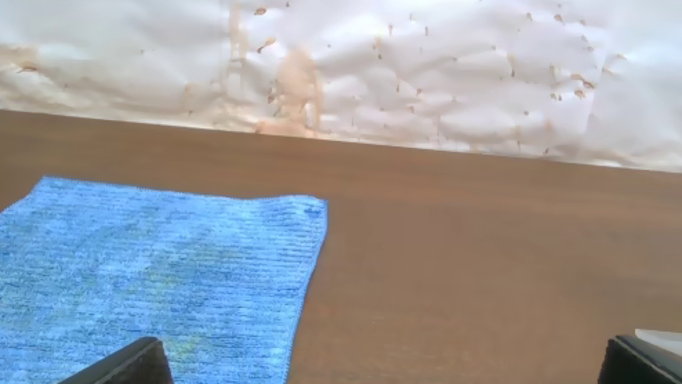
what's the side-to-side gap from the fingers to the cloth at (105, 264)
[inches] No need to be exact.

9 in to the left

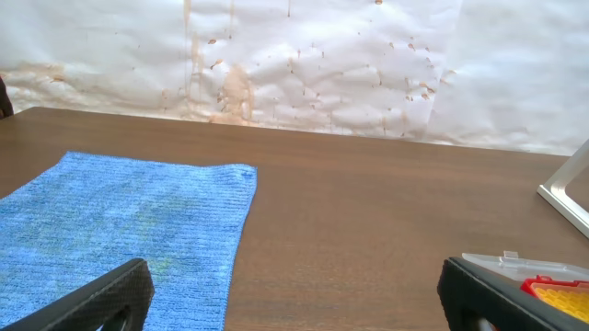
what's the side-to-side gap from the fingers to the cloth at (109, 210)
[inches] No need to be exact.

9 in to the left

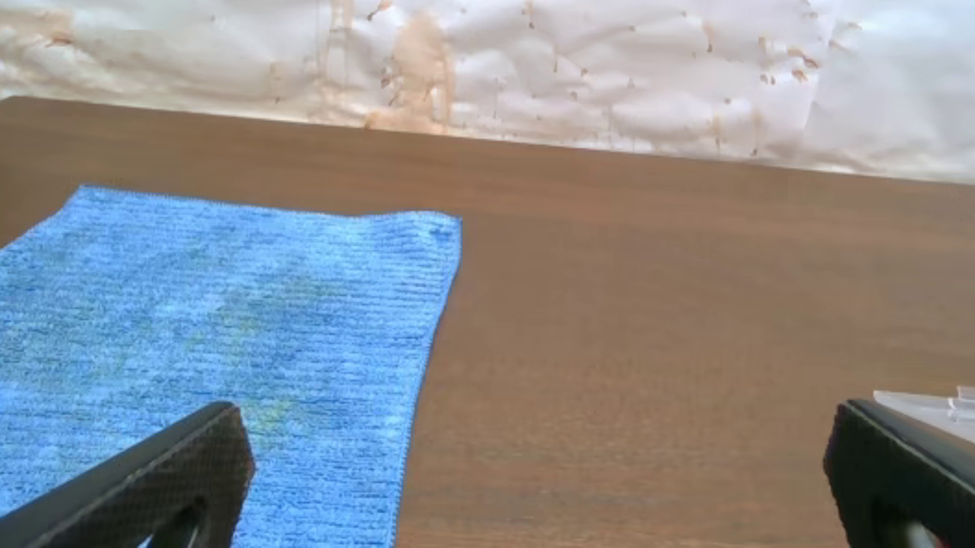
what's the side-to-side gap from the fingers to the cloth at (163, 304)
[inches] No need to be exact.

9 in to the left

